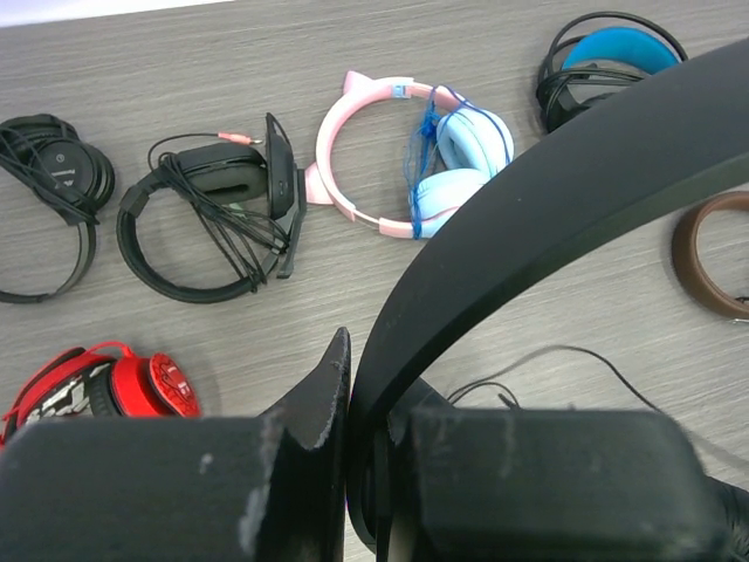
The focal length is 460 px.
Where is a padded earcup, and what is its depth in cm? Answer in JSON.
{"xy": [469, 139], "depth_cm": 45.4}
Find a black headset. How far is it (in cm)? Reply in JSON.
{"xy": [217, 176], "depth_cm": 42.6}
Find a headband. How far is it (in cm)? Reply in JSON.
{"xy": [363, 90], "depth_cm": 50.5}
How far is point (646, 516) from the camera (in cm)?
3.0
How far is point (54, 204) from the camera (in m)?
0.42
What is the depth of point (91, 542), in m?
0.03
